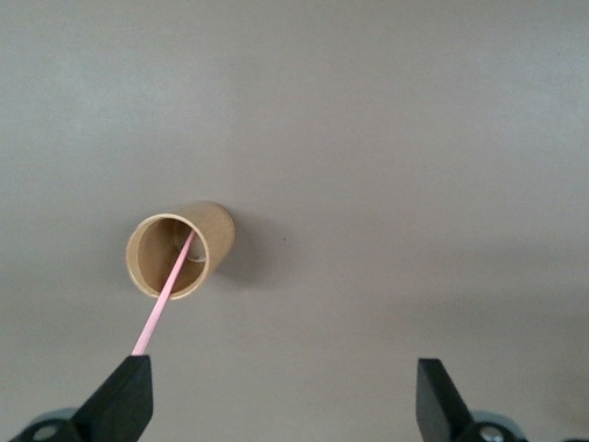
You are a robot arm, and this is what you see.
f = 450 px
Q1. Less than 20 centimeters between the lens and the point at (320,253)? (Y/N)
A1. N.

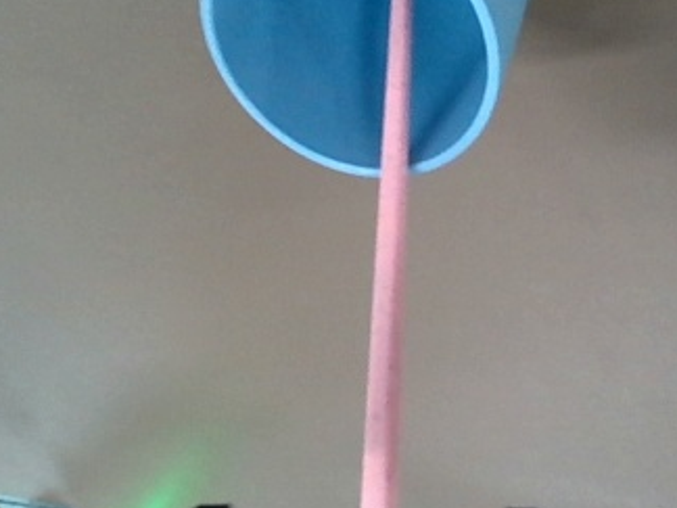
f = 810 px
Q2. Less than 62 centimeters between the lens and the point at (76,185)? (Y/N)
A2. Y.

